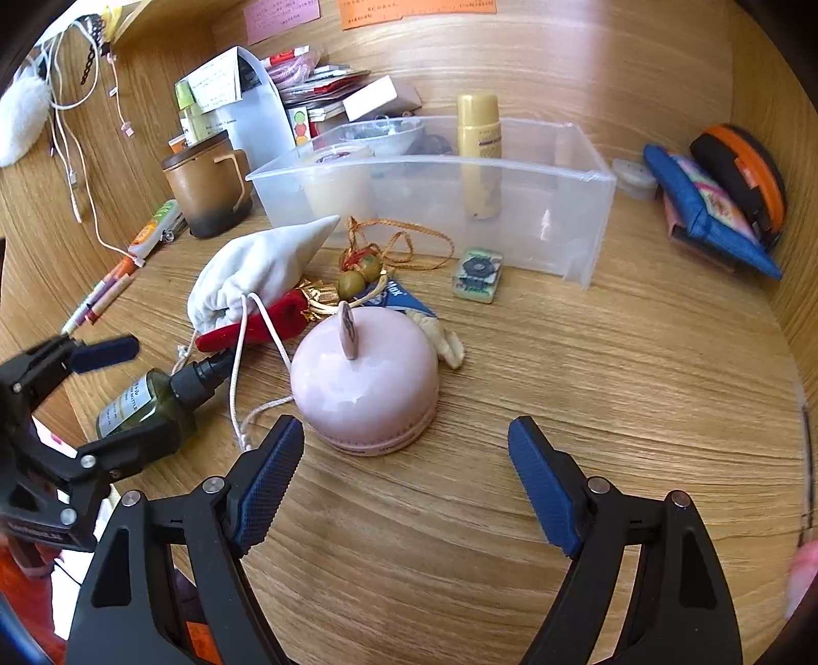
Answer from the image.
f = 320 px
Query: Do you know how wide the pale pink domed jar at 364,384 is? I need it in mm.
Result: 58mm
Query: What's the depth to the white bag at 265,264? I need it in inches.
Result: 6.0in
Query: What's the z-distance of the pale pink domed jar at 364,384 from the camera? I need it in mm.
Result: 106mm
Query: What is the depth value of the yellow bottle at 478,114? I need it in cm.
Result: 17.2cm
